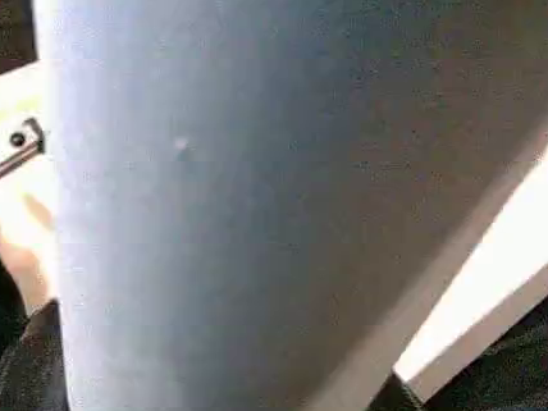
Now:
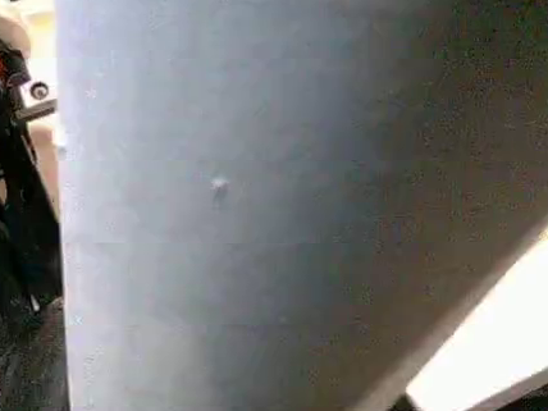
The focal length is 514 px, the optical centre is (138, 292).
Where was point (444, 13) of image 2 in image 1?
out of view
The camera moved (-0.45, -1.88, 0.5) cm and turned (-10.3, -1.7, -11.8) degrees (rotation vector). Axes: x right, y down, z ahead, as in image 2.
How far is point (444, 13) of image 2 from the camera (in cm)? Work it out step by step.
In image 1: out of view, so can't triangulate
Depth by eye ≈ 3.4 cm
